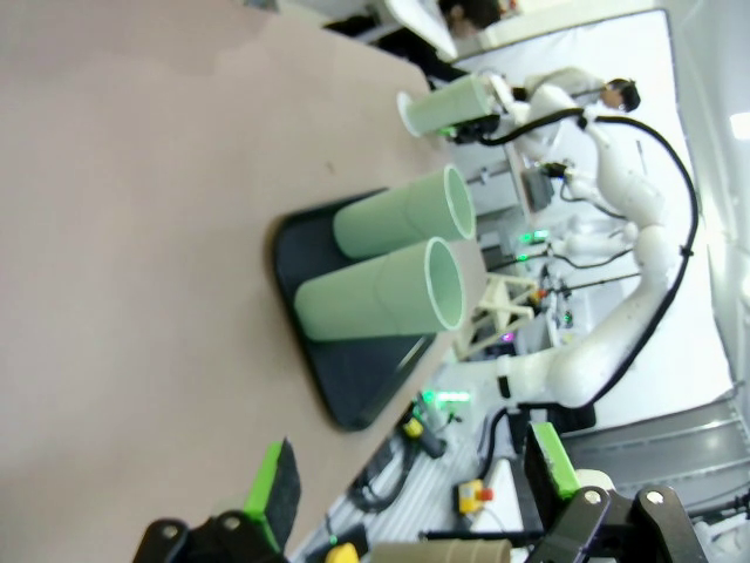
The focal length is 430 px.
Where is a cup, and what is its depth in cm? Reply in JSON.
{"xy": [404, 292], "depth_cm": 36.7}
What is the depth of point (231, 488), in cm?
32.7
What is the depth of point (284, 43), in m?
0.507
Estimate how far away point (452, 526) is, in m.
1.004
